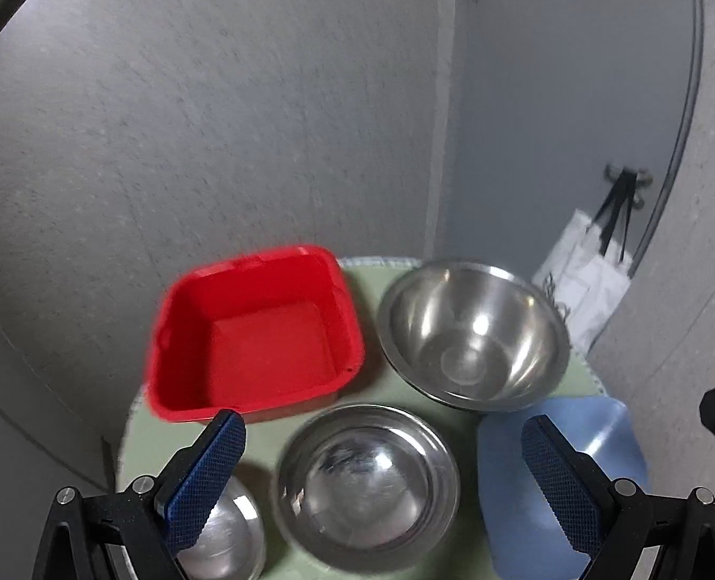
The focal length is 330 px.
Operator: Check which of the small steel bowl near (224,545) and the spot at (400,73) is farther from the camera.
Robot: The spot at (400,73).
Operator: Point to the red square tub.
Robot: (255,334)
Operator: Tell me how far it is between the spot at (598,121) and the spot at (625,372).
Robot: Approx. 746 mm.
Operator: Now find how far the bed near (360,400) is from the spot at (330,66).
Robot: Bed not found.
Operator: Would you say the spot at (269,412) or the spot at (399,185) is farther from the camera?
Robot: The spot at (399,185).
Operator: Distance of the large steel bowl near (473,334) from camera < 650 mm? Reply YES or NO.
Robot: YES.
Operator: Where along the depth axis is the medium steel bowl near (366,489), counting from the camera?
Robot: Approx. 355 mm.
